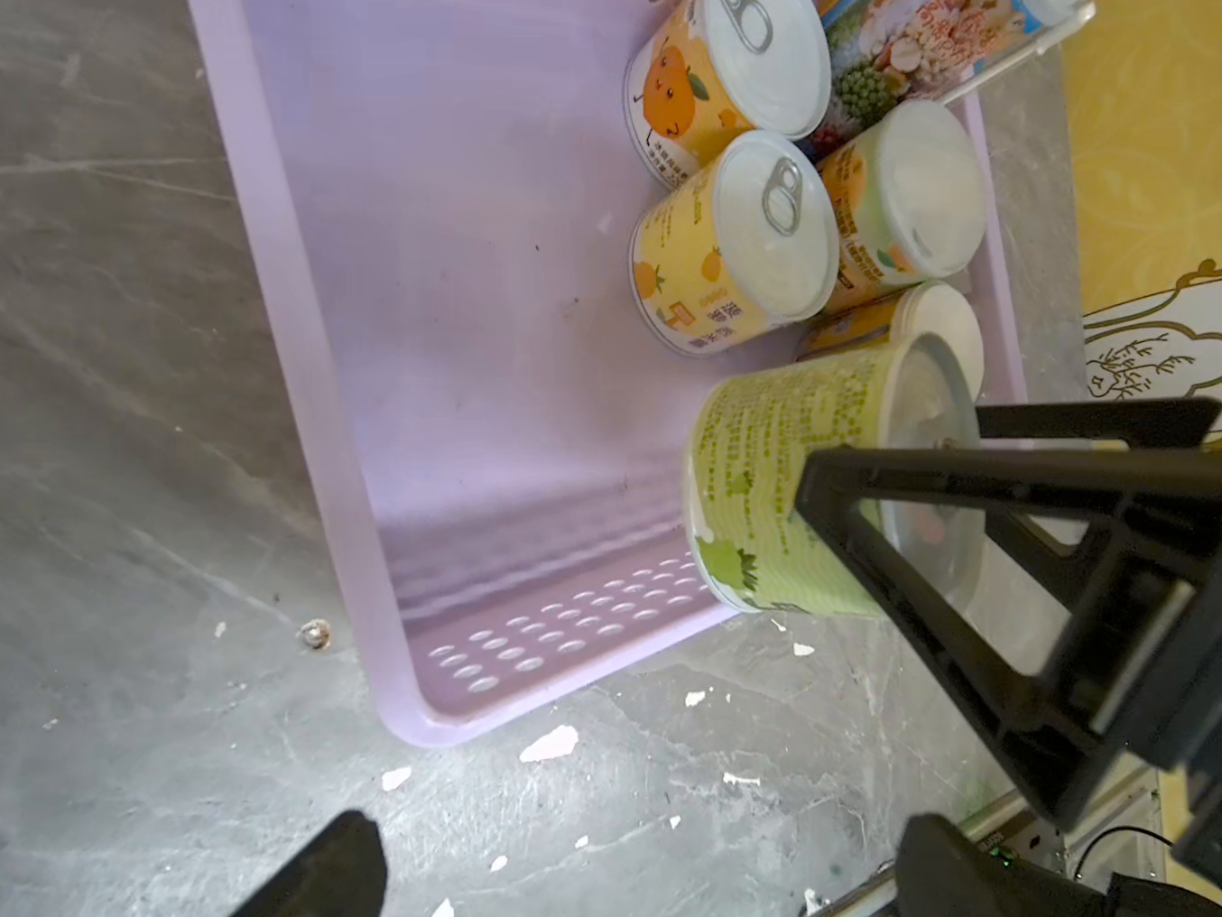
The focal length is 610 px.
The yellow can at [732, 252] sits 24.3 cm from the camera.
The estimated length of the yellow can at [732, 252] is 9.3 cm.
